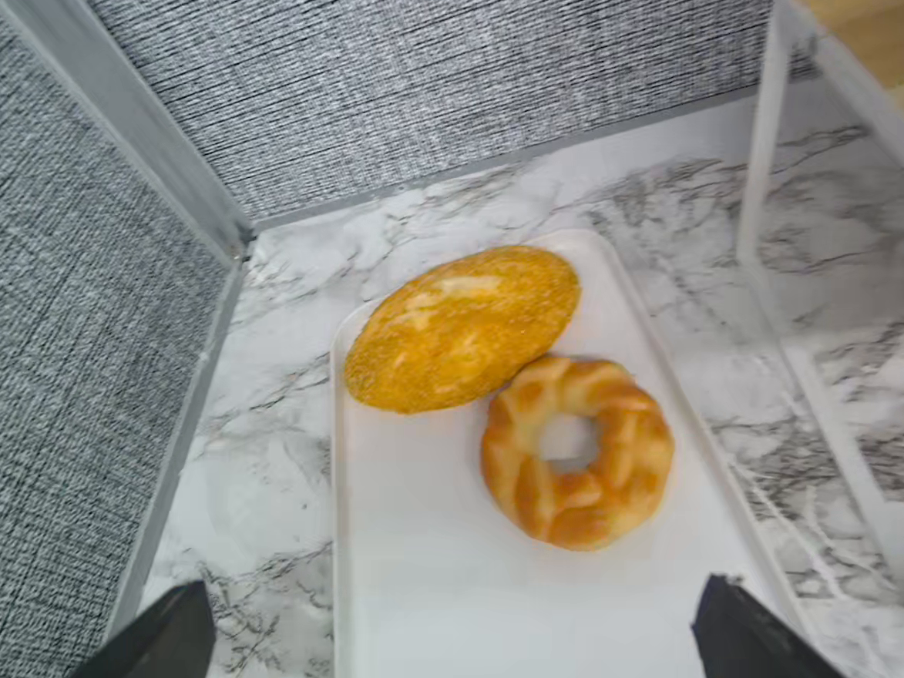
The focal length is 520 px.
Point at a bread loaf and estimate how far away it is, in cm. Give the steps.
Position in the image: (461, 330)
Endpoints: (350, 394), (573, 268)
Span in the image = sqrt((573 - 350)**2 + (394 - 268)**2) = 256 px
Real span ~ 16.0 cm
Depth = focal length * real span / span in the image = 520 * 16.0 / 256 = 32.5 cm
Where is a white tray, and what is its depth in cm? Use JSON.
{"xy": [449, 645], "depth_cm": 25.5}
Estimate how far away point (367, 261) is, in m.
0.439
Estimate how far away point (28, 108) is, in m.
0.428
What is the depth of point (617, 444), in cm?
26.4
